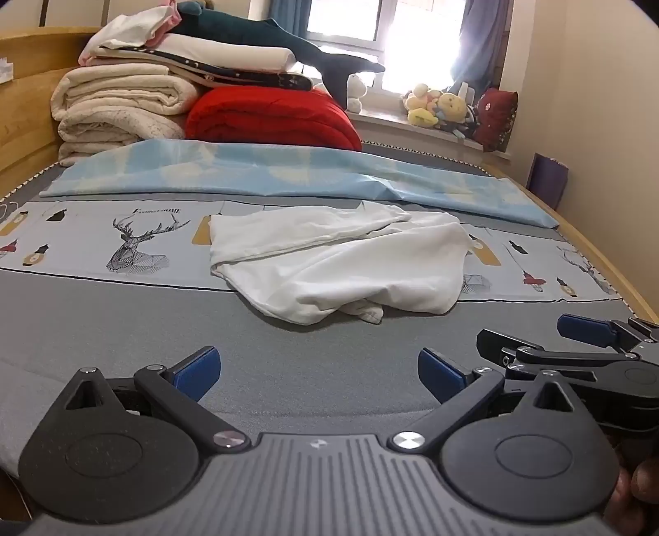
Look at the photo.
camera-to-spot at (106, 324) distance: 35 cm
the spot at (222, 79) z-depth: 84 cm
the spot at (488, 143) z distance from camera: 136 cm
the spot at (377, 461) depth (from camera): 5 cm
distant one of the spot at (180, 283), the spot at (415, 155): the spot at (415, 155)
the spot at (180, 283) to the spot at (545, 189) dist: 162 cm
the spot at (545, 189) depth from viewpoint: 120 cm
